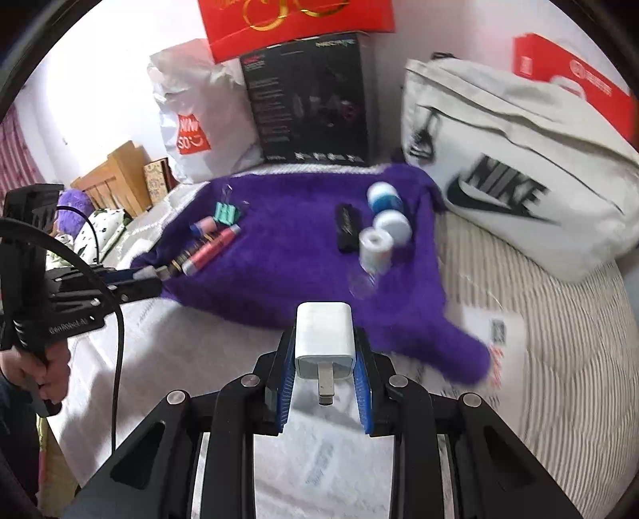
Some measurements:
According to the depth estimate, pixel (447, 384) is 153 mm from the camera.
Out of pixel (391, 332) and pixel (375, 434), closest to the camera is pixel (375, 434).
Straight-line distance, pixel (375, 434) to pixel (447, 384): 120 mm.
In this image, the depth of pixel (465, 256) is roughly 234 mm.
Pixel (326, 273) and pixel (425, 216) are 116 mm apart.
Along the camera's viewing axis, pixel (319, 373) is 97 mm out.
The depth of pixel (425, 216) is 232 mm.
